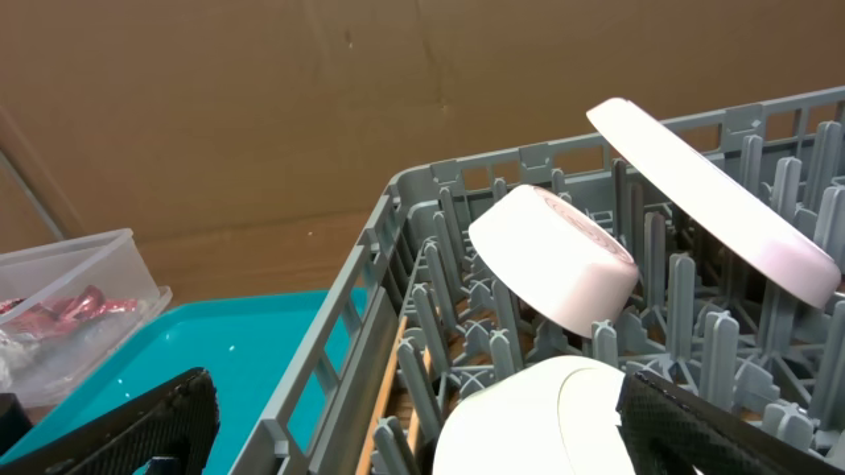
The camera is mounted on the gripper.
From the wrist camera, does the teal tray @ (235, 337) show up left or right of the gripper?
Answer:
Left
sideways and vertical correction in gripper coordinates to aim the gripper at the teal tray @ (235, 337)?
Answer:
19.4 centimeters to the left, 21.2 centimeters down
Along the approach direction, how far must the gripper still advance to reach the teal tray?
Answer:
29.1 centimeters
